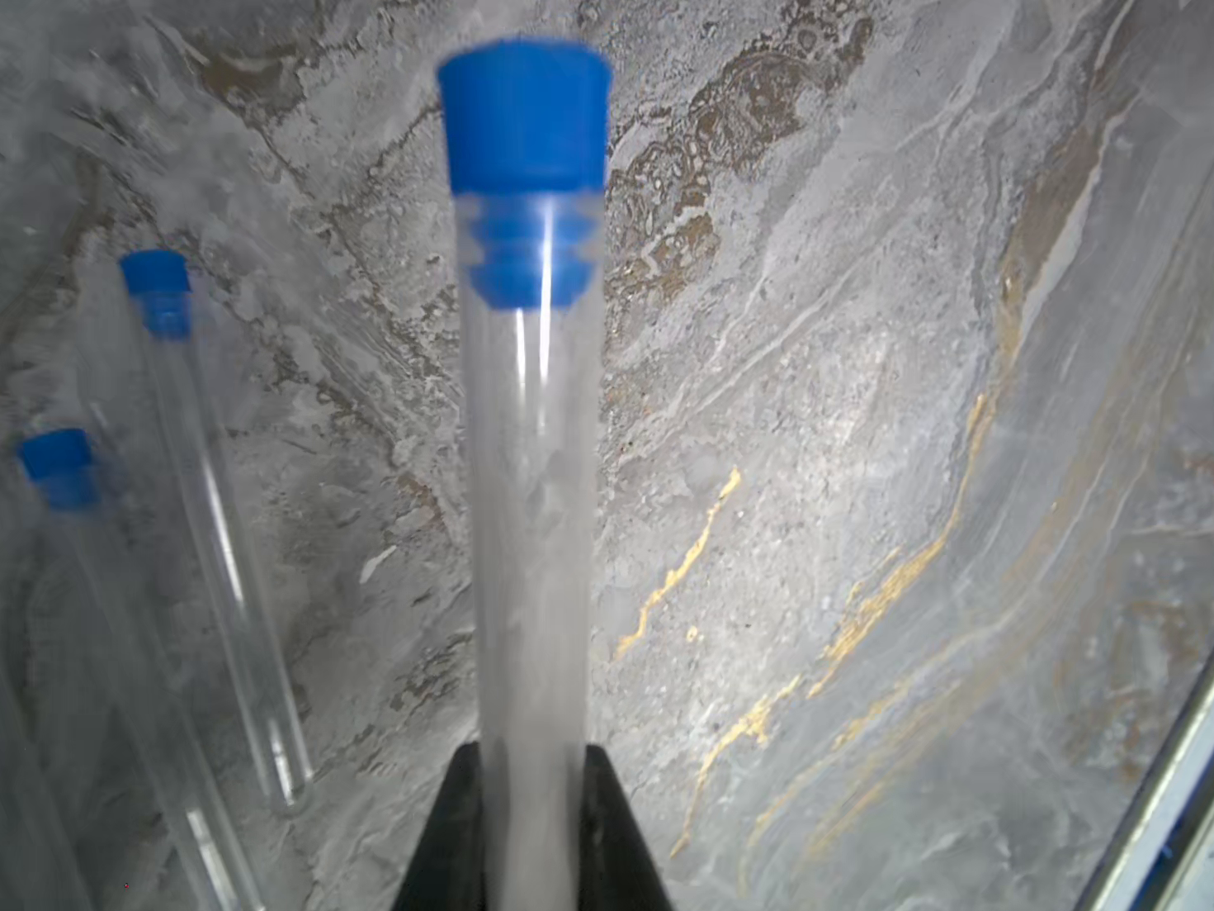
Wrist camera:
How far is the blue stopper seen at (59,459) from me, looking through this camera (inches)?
About 6.3 in.

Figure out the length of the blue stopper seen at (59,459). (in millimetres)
around 22 mm

